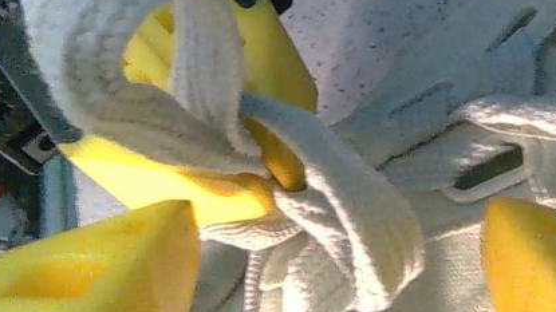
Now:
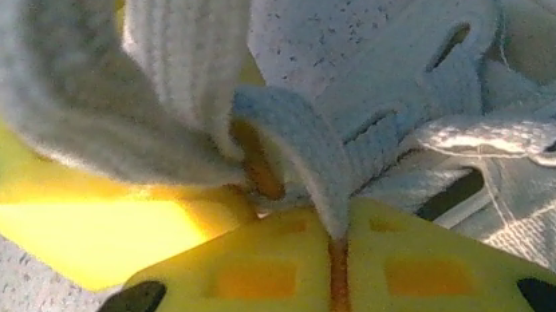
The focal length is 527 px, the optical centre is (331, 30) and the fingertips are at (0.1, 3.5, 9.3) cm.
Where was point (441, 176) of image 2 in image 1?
[484, 148]
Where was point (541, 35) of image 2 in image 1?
out of view
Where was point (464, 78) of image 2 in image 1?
[520, 60]
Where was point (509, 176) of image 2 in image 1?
[549, 156]
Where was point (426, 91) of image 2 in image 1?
[483, 69]
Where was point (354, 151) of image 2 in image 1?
[406, 119]
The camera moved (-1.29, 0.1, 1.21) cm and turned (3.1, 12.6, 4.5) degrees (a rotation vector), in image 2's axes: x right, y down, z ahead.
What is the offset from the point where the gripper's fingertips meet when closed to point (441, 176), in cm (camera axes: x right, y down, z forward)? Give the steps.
Match in image 1: (484, 148)
Lens distortion: small
With the camera's turn undone = (484, 148) rotated by (-3.1, -12.6, -4.5) degrees = (375, 165)
Disparity in x = 375 - 441 = -66 px
Pixels from centre = 375 - 331 = 44 px
Depth = (focal length * move right - pixels from centre * move ahead) / disparity = (527 * (-1.29) - 44 * 1.21) / (-66) = (-679.83 - 53.24) / (-66) = -733.07 / (-66) = 11.1 cm
Right of the camera = (x - centre x) * depth / focal length = (441 - 331) * 11.1 / 527 = 2.3 cm
Down from the camera = (y - centre y) * depth / focal length = (176 - 30) * 11.1 / 527 = 3.1 cm
Offset = (right, down, depth) - fingertips = (2.3, 3.1, 11.1) - (0.1, 3.5, 9.3) = (2.2, -0.4, 1.8) cm
Between the fingers? no
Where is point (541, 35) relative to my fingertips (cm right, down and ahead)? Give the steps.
Match in image 1: out of view, so can't triangulate
Estimated depth ≈ 12.3 cm
Right of the camera = (x - centre x) * depth / focal length = (541 - 331) * 12.3 / 527 = 4.9 cm
Down from the camera = (y - centre y) * depth / focal length = (35 - 30) * 12.3 / 527 = 0.1 cm
Offset = (right, down, depth) - fingertips = (4.9, 0.1, 12.3) - (0.1, 3.5, 9.3) = (4.8, -3.4, 3.0) cm
Between the fingers? no
